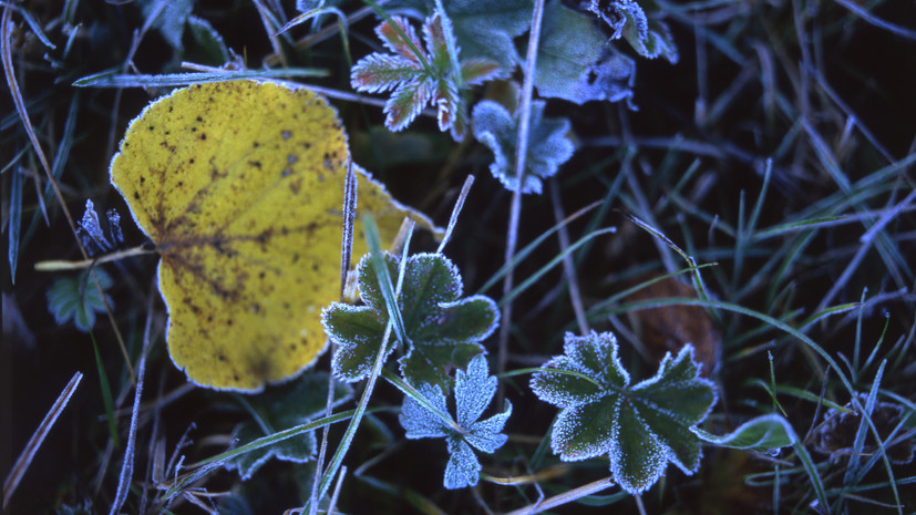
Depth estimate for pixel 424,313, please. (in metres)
0.144 metres.

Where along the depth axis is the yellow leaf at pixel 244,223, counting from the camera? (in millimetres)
147 millimetres.

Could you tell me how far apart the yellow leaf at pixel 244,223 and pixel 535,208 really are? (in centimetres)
6.9 centimetres.

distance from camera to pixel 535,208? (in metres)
0.180 metres.

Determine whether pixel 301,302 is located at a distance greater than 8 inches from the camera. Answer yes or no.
No.

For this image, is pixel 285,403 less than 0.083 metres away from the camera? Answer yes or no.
No.

